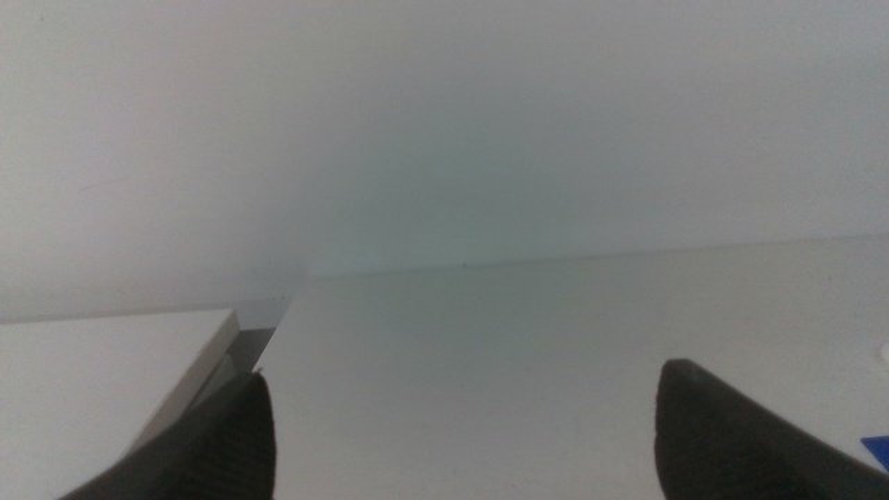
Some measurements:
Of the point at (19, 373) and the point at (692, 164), the point at (19, 373) is lower.
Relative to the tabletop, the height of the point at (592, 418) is 0.0 cm.
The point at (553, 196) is 7.0 cm above the tabletop.
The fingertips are 19.9 cm off the tabletop.
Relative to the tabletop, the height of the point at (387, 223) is 5.6 cm.
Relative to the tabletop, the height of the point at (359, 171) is 11.4 cm.
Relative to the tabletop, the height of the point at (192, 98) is 20.0 cm.
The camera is 27.2 cm above the tabletop.
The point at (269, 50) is 23.6 cm above the tabletop.
